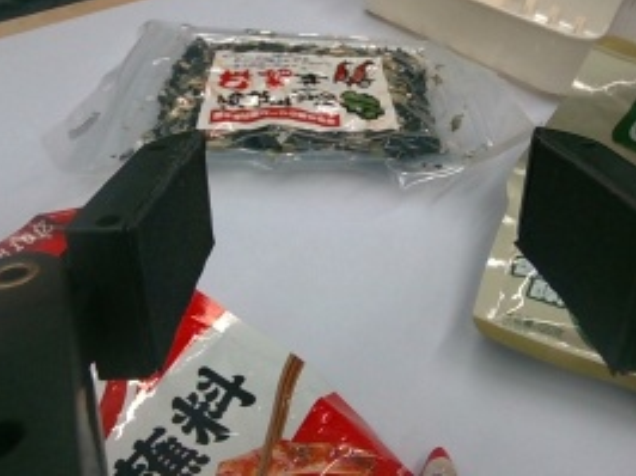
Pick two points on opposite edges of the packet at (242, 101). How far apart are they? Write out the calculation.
Physical size ≈ 27.2 cm
Edges: (91, 95), (521, 114)
Size in the image = √((521 − 91)² + (114 − 95)²) = 430 px
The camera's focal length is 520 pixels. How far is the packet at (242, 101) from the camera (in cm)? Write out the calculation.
Distance from the camera = focal length × physical size ÷ size in the image = 520 × 27.2 ÷ 430 = 32.9 cm
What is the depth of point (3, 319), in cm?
6.2
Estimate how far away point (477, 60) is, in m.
0.41
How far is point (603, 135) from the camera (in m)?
0.28
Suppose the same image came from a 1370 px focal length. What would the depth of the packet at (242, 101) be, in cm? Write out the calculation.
Distance from the camera = focal length × physical size ÷ size in the image = 1370 × 27.2 ÷ 430 = 86.7 cm
